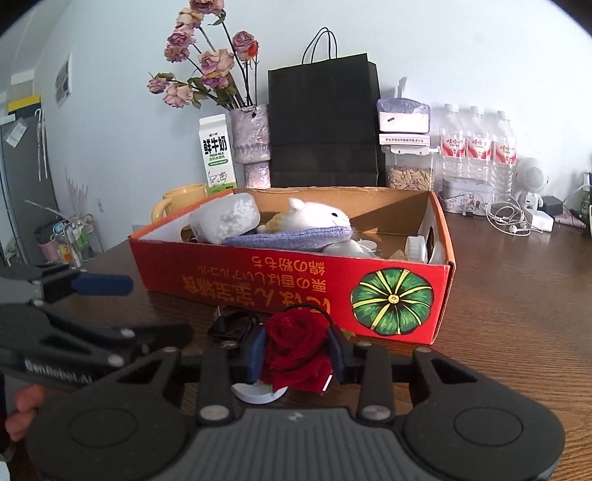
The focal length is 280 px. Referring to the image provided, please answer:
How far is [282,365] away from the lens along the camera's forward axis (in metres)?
0.13

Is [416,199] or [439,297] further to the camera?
[416,199]

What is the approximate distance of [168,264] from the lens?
0.26 meters

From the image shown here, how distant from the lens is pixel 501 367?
154mm

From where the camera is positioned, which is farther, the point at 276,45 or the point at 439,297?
the point at 276,45

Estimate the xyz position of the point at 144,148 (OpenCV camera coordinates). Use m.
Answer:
(-0.650, -0.510, 0.969)

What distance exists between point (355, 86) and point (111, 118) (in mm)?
1228

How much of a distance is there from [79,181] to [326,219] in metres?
2.00

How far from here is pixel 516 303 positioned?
21.3cm

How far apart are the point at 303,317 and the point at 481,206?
0.48m

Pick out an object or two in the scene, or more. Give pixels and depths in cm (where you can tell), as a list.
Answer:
- red rose [296, 348]: 13.0 cm
- purple cloth [292, 238]: 20.6 cm
- white plush toy [319, 218]: 24.5 cm
- orange-red cardboard box [259, 274]: 21.8 cm
- clear plastic container [225, 218]

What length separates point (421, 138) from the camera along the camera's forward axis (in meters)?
0.42

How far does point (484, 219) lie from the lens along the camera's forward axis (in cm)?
43.3

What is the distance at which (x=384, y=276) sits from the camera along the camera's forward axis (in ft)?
0.58

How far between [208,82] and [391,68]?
423 millimetres

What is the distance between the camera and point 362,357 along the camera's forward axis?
0.312ft

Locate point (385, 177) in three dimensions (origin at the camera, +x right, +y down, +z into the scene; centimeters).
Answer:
(19.0, -19.3, 54.4)

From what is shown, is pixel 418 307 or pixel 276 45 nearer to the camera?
pixel 418 307
